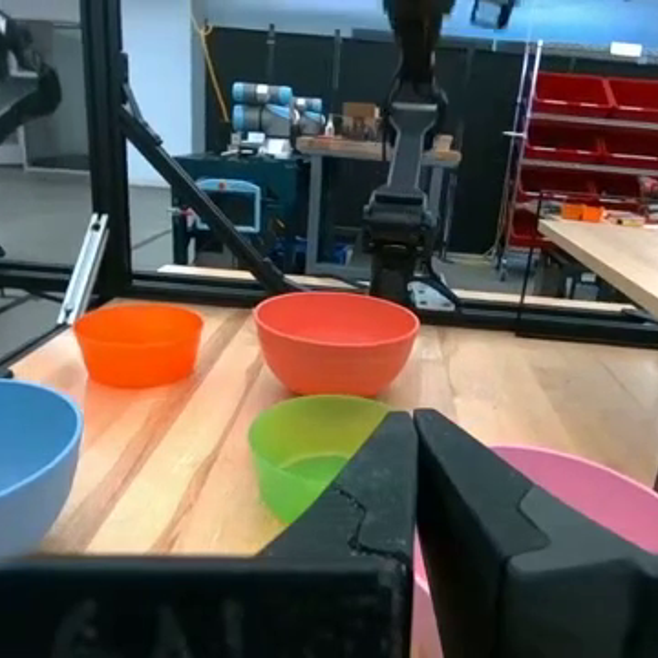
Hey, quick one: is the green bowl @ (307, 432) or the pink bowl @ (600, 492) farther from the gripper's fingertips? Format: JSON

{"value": "green bowl"}

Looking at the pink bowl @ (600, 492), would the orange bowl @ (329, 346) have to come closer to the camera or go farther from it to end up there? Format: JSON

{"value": "closer"}

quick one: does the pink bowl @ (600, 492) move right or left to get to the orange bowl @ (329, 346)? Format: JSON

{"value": "left"}

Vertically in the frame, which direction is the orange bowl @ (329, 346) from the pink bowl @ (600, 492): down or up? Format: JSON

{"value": "up"}

